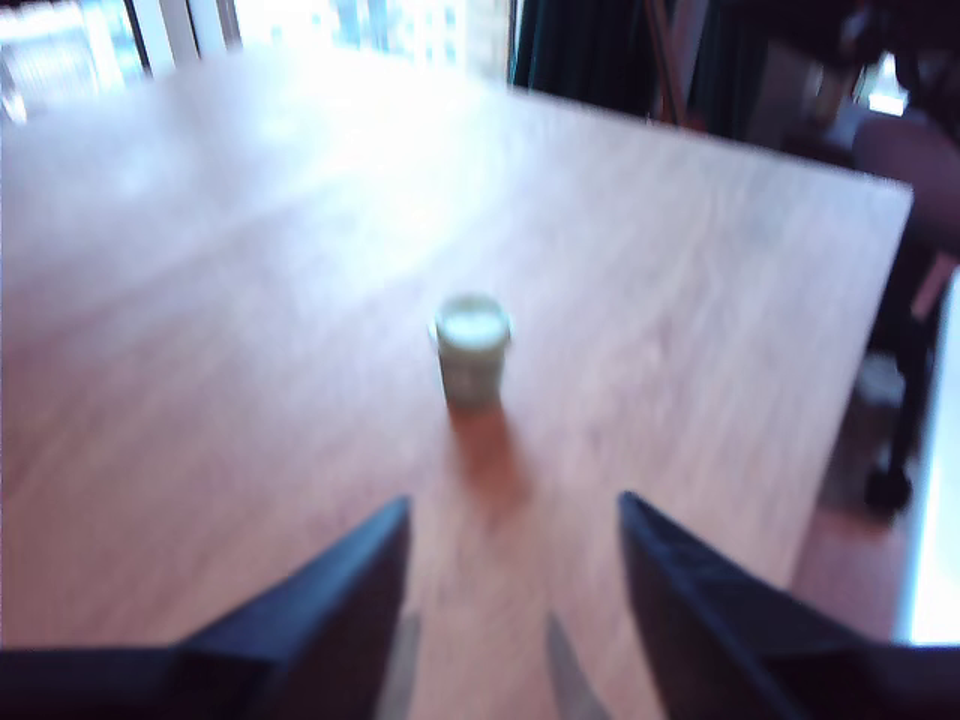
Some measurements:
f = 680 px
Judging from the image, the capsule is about 5.3 cm long.
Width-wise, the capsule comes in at 2.9 cm.
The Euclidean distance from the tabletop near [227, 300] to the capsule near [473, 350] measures 17.2 cm.
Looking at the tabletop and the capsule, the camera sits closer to the capsule.
